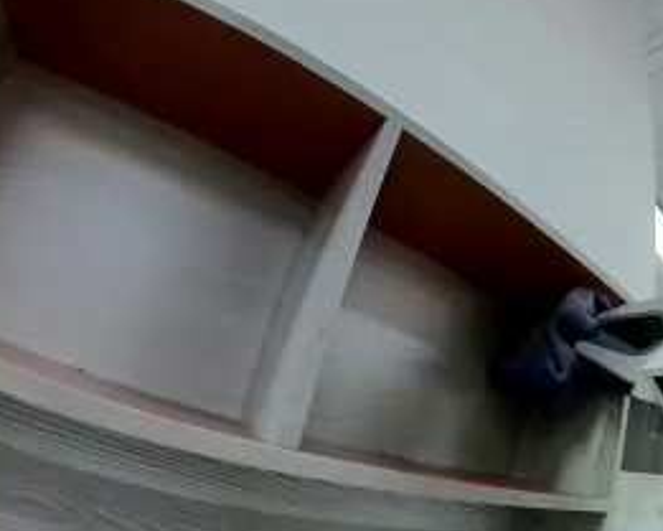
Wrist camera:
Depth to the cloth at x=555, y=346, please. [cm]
It's 29.6 cm away.
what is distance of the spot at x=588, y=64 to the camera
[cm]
Close to 65.9 cm.
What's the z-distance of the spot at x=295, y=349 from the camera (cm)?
It's about 20.5 cm away.
